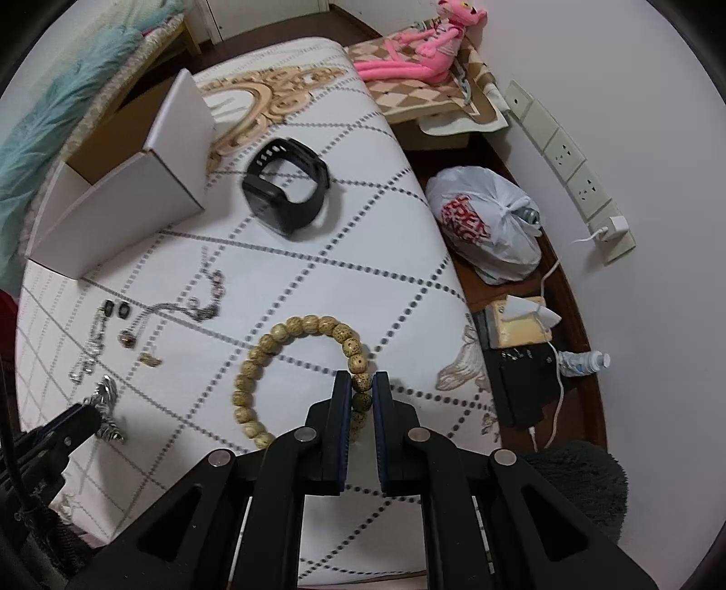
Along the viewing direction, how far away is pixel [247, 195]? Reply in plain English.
From the look of it, pixel [247, 195] is 140 mm from the camera.

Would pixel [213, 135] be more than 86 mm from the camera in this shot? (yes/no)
yes

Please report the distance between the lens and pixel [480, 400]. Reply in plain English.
The camera sees pixel [480, 400] at a depth of 133 mm.

